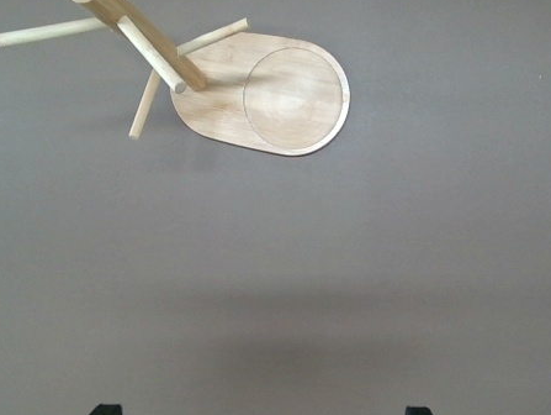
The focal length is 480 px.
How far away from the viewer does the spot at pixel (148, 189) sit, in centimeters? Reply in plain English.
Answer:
In this image, the depth of the spot at pixel (148, 189) is roughly 60.9 centimeters.
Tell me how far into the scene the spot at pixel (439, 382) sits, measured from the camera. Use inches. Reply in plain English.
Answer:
The camera is separated from the spot at pixel (439, 382) by 23.0 inches.
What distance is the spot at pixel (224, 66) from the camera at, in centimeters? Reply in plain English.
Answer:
The distance from the camera to the spot at pixel (224, 66) is 58.6 centimeters.
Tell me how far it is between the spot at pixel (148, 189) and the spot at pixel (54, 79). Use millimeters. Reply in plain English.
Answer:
Measured point to point, the spot at pixel (148, 189) and the spot at pixel (54, 79) are 179 millimeters apart.
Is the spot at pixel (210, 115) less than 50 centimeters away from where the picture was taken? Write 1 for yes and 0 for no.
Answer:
0
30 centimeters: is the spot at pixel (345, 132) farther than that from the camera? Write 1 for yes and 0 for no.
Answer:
1
